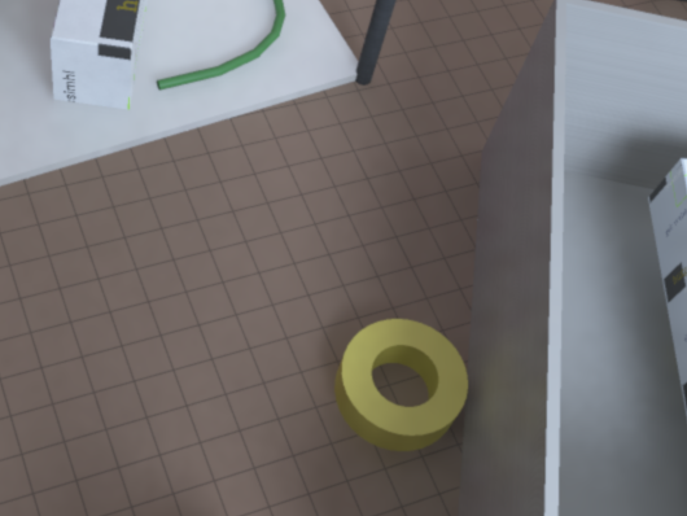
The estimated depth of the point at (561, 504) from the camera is 519 mm.
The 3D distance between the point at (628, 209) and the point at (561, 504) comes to 181 mm.
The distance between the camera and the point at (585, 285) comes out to 587 mm.
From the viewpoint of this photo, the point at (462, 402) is 519 mm away.
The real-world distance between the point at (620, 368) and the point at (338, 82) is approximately 218 mm.
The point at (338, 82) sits 630 mm from the camera.
